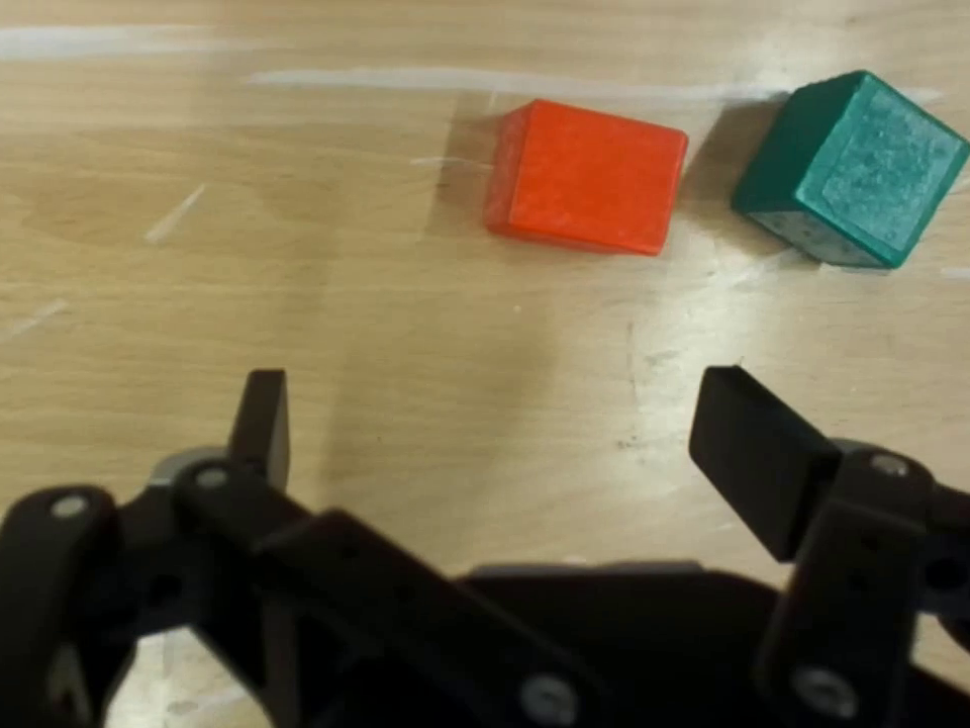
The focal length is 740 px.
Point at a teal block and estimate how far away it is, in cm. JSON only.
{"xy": [858, 172], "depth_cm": 17.1}
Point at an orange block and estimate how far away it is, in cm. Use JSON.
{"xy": [597, 179], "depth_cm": 16.6}
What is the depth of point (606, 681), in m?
0.076
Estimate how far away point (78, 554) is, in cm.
9.4
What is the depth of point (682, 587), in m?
0.093
